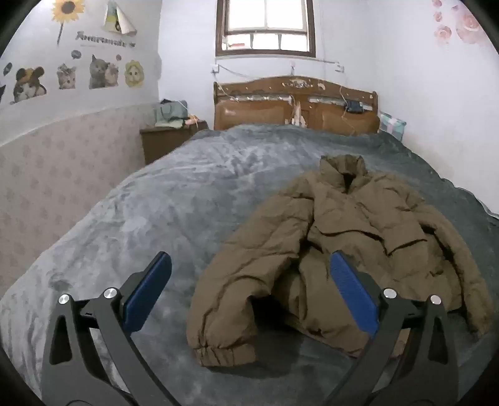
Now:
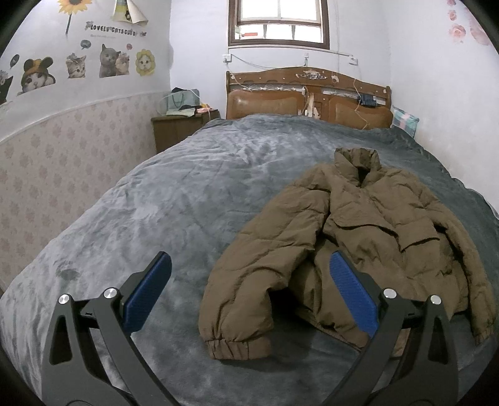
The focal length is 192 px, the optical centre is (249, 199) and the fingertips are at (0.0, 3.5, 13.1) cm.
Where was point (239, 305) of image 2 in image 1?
[222, 314]
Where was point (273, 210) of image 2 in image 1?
[258, 220]
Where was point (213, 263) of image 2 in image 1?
[200, 273]
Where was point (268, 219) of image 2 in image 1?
[253, 228]
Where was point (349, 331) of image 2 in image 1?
[336, 336]
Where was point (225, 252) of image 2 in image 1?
[212, 262]
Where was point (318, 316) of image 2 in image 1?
[304, 323]
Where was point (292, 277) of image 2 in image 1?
[275, 285]
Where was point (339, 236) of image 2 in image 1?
[323, 243]
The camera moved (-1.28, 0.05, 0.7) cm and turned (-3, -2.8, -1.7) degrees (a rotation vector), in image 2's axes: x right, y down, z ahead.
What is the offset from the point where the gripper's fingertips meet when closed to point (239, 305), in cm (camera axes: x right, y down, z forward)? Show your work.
In image 1: (222, 314)
Lens distortion: too large to triangulate
Depth ≈ 19.1 cm
Right of the camera ≈ -1.1 cm
Down from the camera ≈ 11.8 cm
Offset = (right, down, depth) - fingertips = (-1.1, 11.8, 19.1) - (0.0, 3.5, 13.1) = (-1.1, 8.3, 6.0) cm
Between the fingers? no
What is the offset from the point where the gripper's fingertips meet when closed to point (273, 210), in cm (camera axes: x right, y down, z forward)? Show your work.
In image 1: (258, 220)
Lens distortion: small
With the camera's turn undone = (258, 220) rotated by (3, 2.8, 1.7) degrees = (267, 210)
Disparity in x = 267 - 273 = -6 px, too small to triangulate
Depth ≈ 37.2 cm
Right of the camera ≈ 4.8 cm
Down from the camera ≈ 2.1 cm
Offset = (right, down, depth) - fingertips = (4.8, 2.1, 37.2) - (0.0, 3.5, 13.1) = (4.8, -1.4, 24.1) cm
Between the fingers? no
